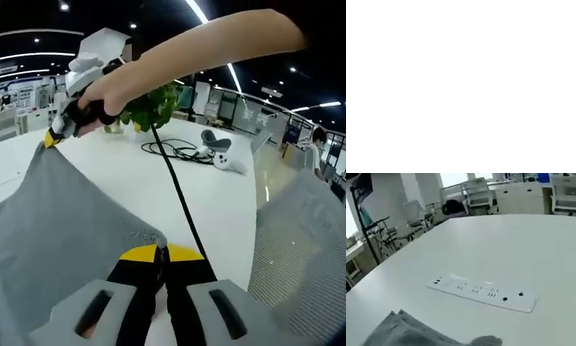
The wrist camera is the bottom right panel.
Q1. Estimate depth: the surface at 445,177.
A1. 514.7 cm.

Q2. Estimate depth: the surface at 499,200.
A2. 253.2 cm.

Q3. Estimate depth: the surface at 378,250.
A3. 203.6 cm.

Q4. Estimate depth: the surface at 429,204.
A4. 371.4 cm.

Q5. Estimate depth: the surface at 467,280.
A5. 38.7 cm.

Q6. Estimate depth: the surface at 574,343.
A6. 16.2 cm.

